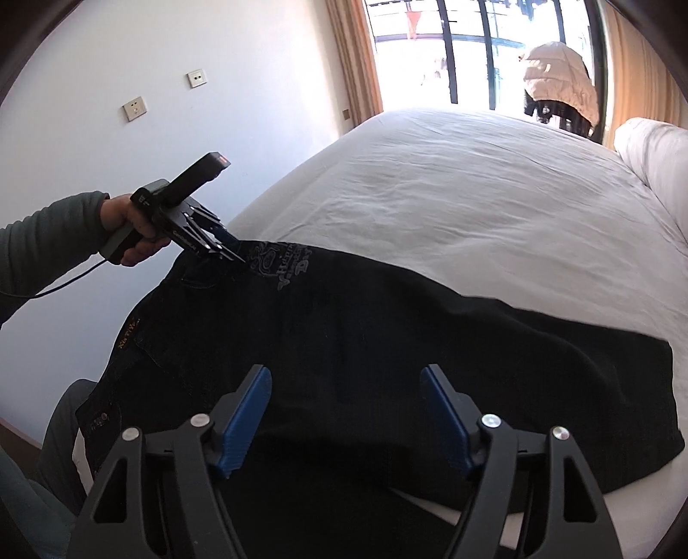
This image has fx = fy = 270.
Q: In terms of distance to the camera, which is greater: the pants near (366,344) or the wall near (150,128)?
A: The wall
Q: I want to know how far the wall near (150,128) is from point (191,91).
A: Roughly 25.4cm
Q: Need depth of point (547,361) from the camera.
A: Roughly 17.7cm
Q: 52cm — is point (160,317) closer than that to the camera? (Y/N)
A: Y
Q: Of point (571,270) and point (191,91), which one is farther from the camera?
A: Point (191,91)
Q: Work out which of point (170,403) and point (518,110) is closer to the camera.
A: Point (170,403)
